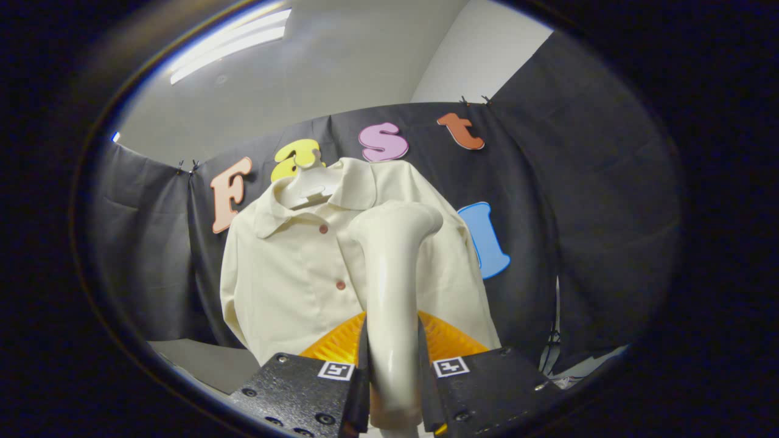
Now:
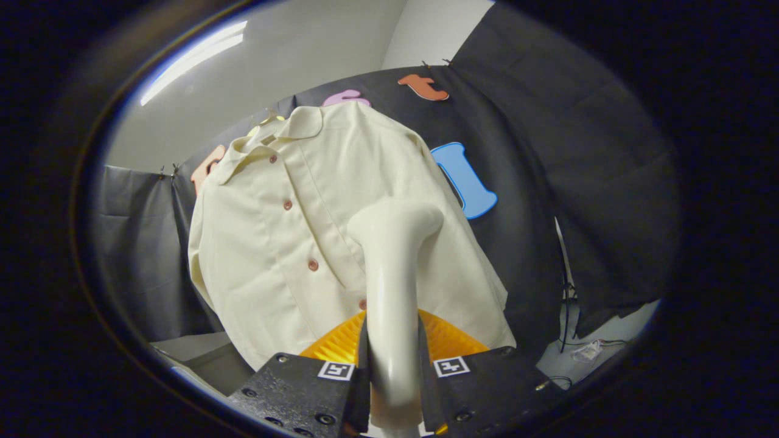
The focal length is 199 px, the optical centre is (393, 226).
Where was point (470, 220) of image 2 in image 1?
[482, 280]
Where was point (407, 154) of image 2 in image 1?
[456, 249]
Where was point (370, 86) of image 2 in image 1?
[409, 122]
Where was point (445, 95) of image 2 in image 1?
[481, 143]
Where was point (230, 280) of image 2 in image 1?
[273, 337]
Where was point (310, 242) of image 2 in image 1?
hidden
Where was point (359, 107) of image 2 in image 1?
[412, 175]
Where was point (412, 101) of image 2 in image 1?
[449, 147]
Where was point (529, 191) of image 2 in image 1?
[540, 254]
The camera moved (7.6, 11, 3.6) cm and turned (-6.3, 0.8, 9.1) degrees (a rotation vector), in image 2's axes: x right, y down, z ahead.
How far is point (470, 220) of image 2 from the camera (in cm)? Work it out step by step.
Same point in image 1: (482, 280)
Lens distortion: too large to triangulate
Depth by eye ≈ 58.2 cm
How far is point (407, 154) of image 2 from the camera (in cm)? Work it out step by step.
Same point in image 1: (456, 249)
Lens distortion: too large to triangulate
Depth by eye ≈ 26.4 cm
